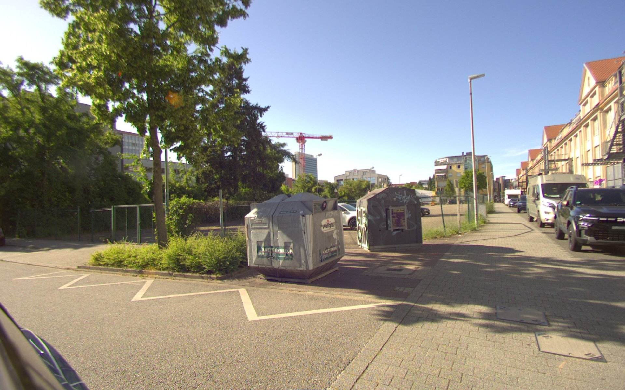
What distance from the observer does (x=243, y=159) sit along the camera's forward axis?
135 feet

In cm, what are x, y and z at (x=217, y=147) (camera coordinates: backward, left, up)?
(-1010, 279, 141)

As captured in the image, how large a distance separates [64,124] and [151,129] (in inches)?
773

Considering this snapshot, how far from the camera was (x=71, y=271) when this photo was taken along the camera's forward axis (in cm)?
942

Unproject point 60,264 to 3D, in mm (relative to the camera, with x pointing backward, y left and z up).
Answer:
(-10562, 8038, -2231)

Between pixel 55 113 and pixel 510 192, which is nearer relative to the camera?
pixel 55 113

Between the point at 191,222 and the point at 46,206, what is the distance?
16.9 meters

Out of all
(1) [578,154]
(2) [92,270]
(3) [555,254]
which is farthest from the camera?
(1) [578,154]

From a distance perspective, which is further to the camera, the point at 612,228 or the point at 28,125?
the point at 28,125

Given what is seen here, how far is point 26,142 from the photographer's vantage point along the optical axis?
20866 millimetres

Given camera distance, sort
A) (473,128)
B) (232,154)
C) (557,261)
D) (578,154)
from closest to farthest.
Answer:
(557,261)
(473,128)
(232,154)
(578,154)

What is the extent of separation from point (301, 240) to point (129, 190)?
2658 cm

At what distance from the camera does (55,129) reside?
2226cm

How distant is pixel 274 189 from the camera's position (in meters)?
46.3

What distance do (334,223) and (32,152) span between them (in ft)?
74.6

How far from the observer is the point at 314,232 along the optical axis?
5.79 metres

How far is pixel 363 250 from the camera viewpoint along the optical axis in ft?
32.1

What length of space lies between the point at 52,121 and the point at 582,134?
8815cm

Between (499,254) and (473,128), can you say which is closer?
(499,254)

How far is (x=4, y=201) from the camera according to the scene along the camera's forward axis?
22.3m

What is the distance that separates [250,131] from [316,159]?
18.7 metres

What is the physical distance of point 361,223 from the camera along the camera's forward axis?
32.7 feet

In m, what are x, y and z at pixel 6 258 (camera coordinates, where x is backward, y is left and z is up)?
(-12.85, 11.94, -2.47)
